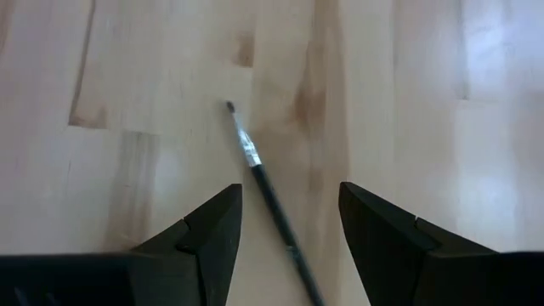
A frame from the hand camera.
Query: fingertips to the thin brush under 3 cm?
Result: No.
